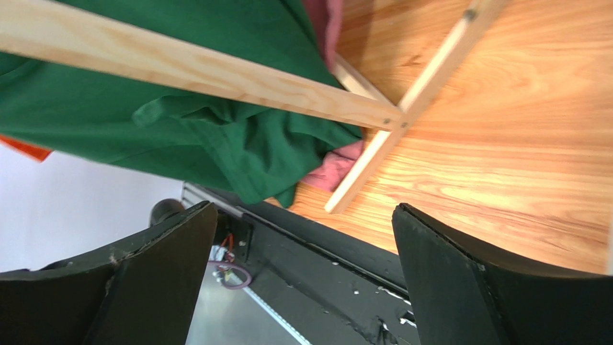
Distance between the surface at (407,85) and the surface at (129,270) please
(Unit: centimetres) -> 31.6cm.
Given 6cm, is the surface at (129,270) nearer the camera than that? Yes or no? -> No.
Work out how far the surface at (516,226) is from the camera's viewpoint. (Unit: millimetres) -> 241mm.
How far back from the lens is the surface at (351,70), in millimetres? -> 351mm.
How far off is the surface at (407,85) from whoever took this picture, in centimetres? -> 32.7cm.
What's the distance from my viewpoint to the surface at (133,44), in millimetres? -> 153mm.
